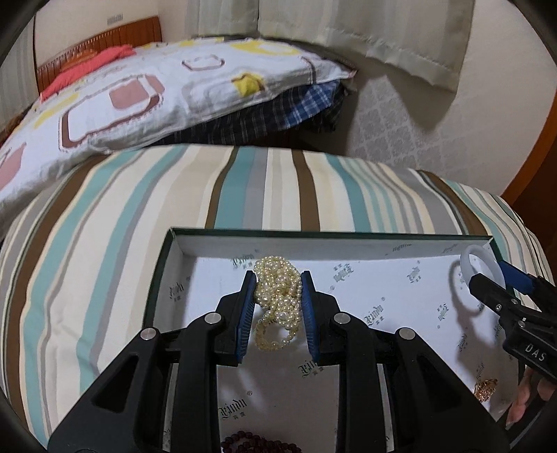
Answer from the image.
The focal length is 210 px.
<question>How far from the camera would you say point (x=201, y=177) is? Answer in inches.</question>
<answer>8.4 in</answer>
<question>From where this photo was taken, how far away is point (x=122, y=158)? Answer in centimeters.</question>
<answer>24.5 cm</answer>
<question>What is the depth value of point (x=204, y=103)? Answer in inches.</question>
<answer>15.4 in</answer>
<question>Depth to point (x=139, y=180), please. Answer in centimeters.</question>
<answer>20.2 cm</answer>
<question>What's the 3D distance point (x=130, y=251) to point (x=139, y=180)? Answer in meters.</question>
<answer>0.095 m</answer>
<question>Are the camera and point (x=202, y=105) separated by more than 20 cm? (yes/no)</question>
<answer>Yes</answer>
